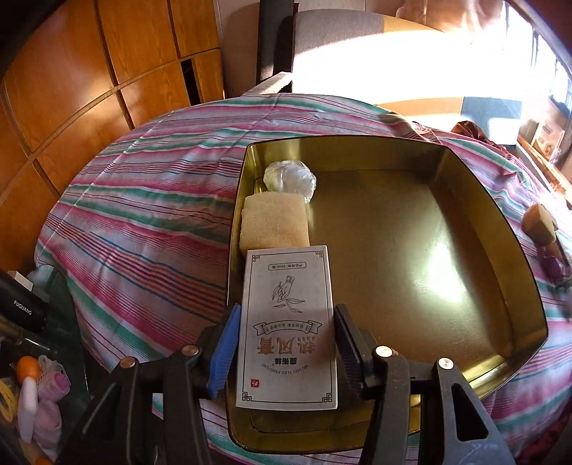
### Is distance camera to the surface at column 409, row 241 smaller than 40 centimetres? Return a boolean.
True

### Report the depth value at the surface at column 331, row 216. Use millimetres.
Approximately 221 millimetres.

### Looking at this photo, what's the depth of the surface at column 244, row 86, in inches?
Approximately 39.8 inches.

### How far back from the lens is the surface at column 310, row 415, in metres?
Approximately 0.123 metres.

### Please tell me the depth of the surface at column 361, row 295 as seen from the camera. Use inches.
Approximately 6.8 inches.

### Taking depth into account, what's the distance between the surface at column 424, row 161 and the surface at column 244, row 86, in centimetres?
Approximately 121.7 centimetres.

